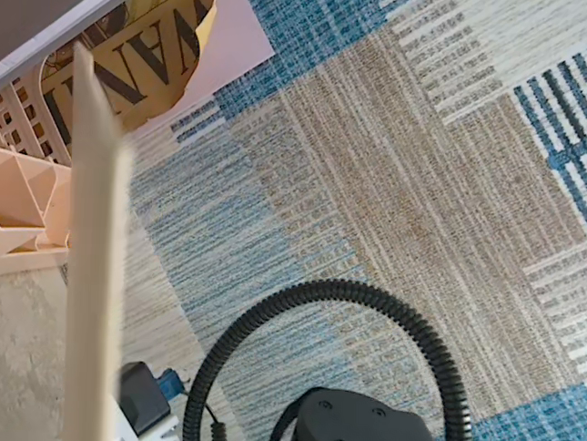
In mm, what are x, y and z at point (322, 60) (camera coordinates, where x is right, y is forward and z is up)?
(21, 727, 162)

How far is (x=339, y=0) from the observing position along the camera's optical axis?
28.53 inches

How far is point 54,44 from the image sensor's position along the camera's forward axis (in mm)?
485

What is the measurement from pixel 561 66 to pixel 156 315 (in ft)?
1.544

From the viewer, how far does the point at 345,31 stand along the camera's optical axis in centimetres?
72.6

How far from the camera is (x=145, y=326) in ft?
2.413

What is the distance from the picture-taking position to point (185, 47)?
1.993 ft

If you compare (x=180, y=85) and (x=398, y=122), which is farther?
(x=398, y=122)

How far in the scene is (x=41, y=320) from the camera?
1.838ft

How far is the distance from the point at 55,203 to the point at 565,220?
0.497 m

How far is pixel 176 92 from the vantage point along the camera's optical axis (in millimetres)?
610

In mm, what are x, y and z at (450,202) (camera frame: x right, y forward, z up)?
(145, 724, 15)

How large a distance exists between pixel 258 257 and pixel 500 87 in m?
0.283

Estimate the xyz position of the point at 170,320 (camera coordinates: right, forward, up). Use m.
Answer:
(-0.150, 0.736, -0.114)

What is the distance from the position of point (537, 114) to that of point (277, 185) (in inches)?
9.85

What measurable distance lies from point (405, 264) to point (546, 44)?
0.233 m

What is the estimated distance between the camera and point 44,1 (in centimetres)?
46.0

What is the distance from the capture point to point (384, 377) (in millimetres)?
742

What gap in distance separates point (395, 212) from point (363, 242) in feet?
0.140
